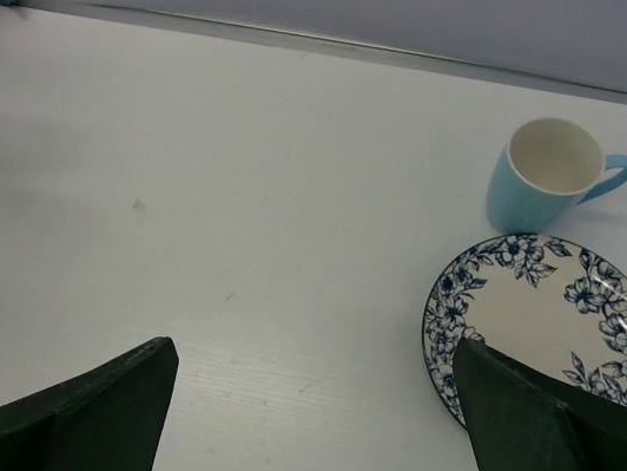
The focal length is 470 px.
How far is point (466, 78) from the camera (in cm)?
56.3
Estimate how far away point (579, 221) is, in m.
0.48
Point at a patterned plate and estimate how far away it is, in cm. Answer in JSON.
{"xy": [540, 298], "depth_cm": 45.2}
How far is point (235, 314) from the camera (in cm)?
46.0
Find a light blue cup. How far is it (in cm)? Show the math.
Pixel: (549, 168)
Opposite edges: (522, 125), (570, 208)
Size in the image = sqrt((570 - 522)^2 + (208 - 125)^2) = 96 px
Real size ≈ 8.5 cm
Depth = focal length * real size / size in the image = 470 * 8.5 / 96 = 41.6 cm
